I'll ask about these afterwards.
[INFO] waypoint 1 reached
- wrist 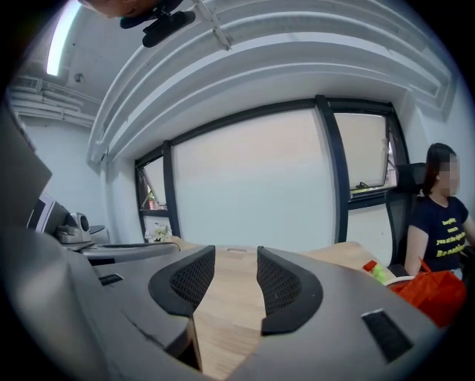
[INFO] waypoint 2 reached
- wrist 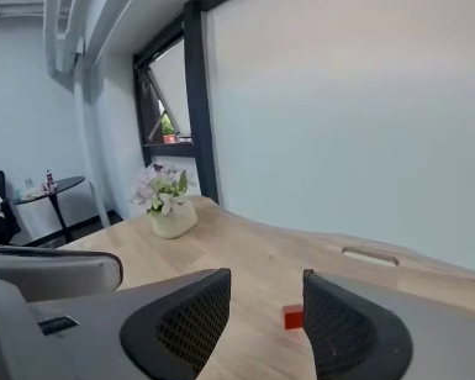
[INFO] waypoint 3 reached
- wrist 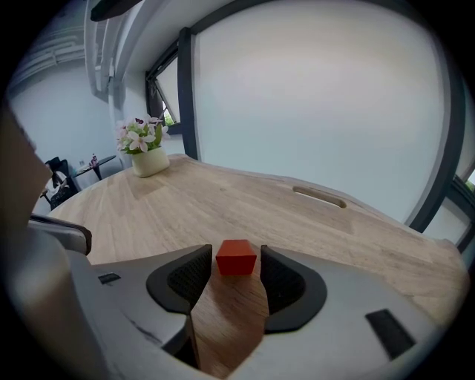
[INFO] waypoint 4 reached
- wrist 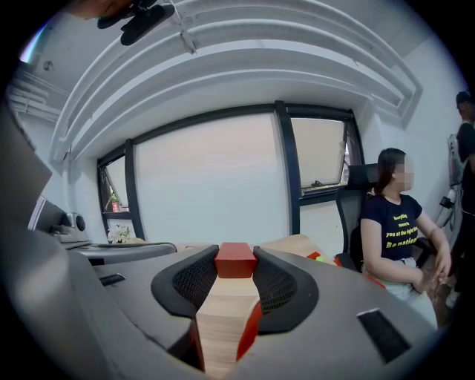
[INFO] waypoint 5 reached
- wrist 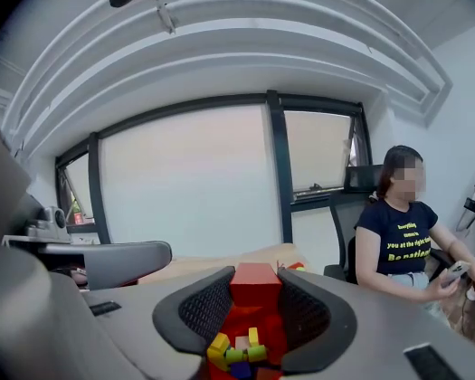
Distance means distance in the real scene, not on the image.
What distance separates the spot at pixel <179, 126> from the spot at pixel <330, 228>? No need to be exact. around 1477 mm
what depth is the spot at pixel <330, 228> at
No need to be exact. around 939 mm
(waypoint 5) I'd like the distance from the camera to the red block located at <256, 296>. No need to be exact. around 82 mm
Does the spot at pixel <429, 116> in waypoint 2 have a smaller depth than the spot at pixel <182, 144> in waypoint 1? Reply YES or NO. YES
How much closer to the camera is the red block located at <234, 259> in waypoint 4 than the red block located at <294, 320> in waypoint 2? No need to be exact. 127 mm
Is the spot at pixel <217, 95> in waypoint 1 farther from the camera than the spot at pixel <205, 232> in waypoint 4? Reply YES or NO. NO
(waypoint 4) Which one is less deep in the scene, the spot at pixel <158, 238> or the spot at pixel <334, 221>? the spot at pixel <334, 221>
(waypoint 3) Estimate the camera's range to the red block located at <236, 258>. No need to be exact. around 78 mm
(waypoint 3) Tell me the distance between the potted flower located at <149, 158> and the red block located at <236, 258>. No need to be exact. around 365 mm
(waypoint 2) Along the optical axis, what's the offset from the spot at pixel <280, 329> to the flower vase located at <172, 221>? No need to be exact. around 250 mm
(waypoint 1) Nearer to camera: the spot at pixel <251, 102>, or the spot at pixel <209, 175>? the spot at pixel <251, 102>
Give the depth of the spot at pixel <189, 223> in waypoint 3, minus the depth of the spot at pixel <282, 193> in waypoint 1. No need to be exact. -711 mm
